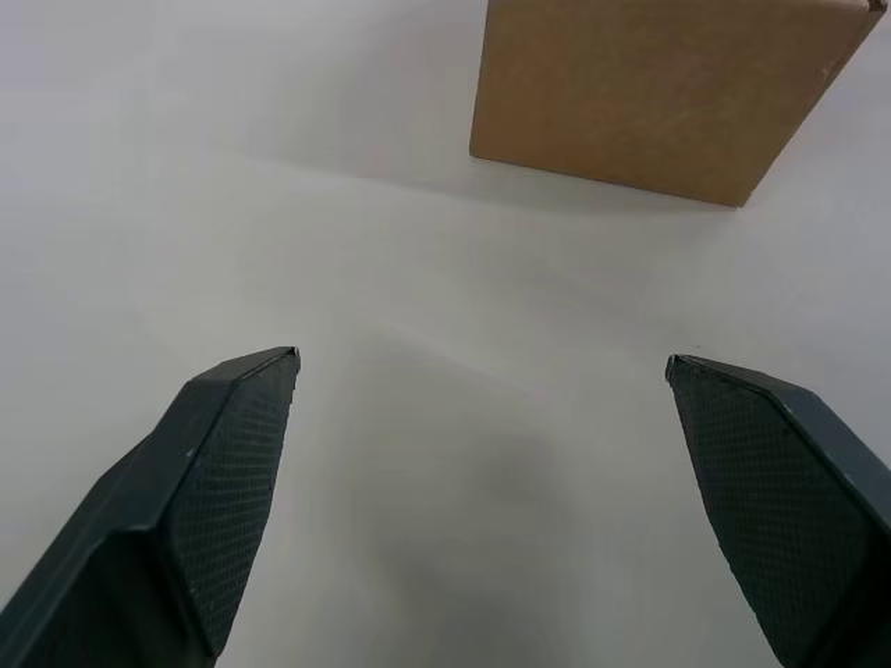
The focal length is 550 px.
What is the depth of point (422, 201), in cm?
16.1
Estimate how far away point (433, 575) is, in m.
0.101
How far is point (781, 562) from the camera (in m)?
0.067
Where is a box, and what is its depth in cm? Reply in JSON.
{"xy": [655, 91], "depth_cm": 14.2}
